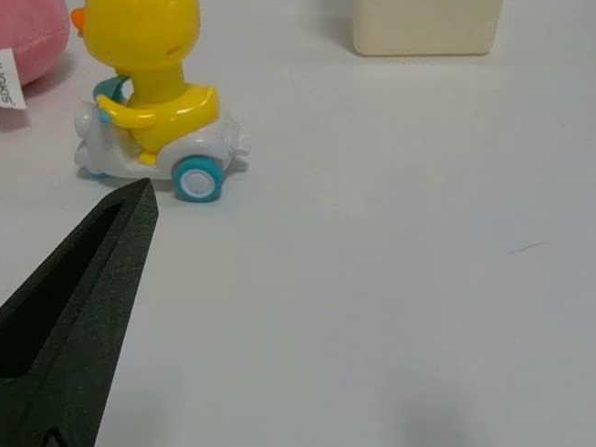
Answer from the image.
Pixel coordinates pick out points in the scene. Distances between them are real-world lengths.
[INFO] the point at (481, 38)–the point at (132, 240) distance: 16.0 in.
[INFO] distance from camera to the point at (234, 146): 12.5 in.
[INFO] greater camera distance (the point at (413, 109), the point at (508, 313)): The point at (413, 109).
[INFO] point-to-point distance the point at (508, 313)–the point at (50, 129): 11.8 in.
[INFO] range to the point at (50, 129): 15.1 in.
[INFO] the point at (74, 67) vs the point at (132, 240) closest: The point at (132, 240).
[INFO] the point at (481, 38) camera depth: 17.6 in.
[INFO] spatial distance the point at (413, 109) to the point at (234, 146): 5.4 in.
